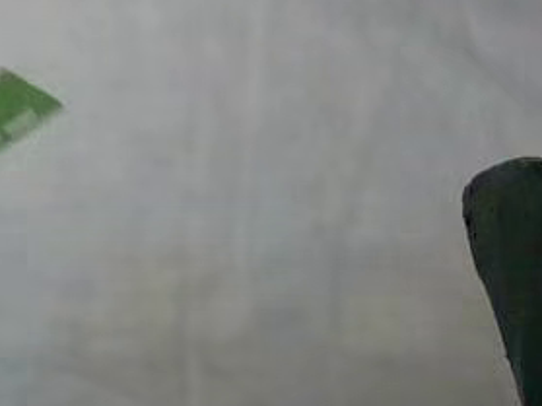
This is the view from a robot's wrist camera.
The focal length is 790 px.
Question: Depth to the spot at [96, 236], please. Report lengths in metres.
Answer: about 0.179 m

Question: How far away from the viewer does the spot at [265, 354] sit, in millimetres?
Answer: about 173 mm

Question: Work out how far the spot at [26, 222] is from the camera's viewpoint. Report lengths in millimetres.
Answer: about 180 mm

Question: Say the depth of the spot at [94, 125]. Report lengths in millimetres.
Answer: about 192 mm

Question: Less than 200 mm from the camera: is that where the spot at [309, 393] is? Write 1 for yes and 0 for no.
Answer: 1

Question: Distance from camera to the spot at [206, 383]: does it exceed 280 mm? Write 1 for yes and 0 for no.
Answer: 0

